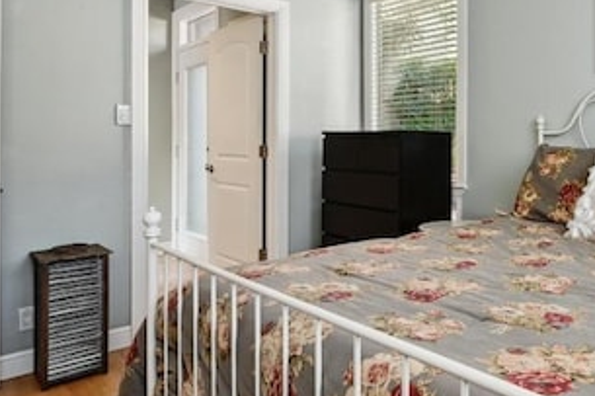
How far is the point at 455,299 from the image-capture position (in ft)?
4.13

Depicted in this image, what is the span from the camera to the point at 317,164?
3898mm

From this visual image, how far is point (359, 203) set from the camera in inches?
128

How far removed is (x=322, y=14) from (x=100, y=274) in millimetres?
2123

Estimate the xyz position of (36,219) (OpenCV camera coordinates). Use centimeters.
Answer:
(-118, 8, 297)

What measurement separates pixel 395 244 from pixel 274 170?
1.96 metres

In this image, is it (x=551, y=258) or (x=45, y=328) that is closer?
(x=551, y=258)

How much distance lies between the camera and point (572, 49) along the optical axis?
253 cm

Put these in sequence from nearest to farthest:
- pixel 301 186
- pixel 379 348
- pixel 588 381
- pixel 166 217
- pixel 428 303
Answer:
pixel 588 381 → pixel 379 348 → pixel 428 303 → pixel 301 186 → pixel 166 217

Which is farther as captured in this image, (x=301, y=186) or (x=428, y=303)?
(x=301, y=186)

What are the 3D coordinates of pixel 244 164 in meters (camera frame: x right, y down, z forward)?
(-0.34, -0.25, 4.11)

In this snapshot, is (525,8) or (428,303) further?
(525,8)

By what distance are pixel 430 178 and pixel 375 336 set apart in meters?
2.32

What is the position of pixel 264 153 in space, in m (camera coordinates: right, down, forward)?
(-0.19, -0.31, 3.89)

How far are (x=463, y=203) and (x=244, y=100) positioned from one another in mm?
1732

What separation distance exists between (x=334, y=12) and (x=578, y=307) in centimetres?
314

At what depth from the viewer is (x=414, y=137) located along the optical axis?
2975 mm

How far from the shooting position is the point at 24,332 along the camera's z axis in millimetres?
3004

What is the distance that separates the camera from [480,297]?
1269 millimetres

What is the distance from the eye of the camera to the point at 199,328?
1485 mm

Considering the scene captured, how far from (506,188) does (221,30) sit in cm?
249

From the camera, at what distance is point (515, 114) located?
9.33ft

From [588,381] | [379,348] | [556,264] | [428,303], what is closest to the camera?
[588,381]
